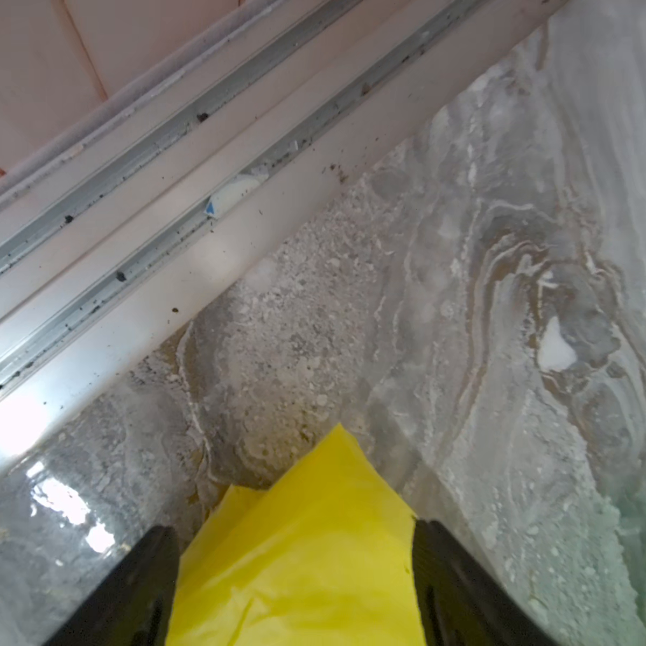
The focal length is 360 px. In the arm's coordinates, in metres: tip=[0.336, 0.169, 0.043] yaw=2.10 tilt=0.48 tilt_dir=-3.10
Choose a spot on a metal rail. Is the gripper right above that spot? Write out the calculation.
Metal rail: pixel (67, 279)
Spot straight below the gripper: (275, 476)
Gap right in the picture: about -0.071 m
Gap up in the picture: about 0.065 m
Picture right, in the arm's axes = (cos(yaw), sin(yaw)) = (cos(2.10), sin(2.10)) = (-0.505, 0.863)
Picture up, in the arm's axes = (-sin(yaw), cos(yaw)) = (-0.863, -0.505)
Move = gap right * picture right + gap up * picture up = -0.071 * (-0.505, 0.863) + 0.065 * (-0.863, -0.505) = (-0.020, -0.094) m
Goal = tip + move = (0.336, 0.169) + (-0.020, -0.094) = (0.316, 0.075) m
Distance to move = sqrt((-0.020)^2 + (-0.094)^2) = 0.096 m
Lined up (within 0.02 m)? 0.096 >= 0.02, so no
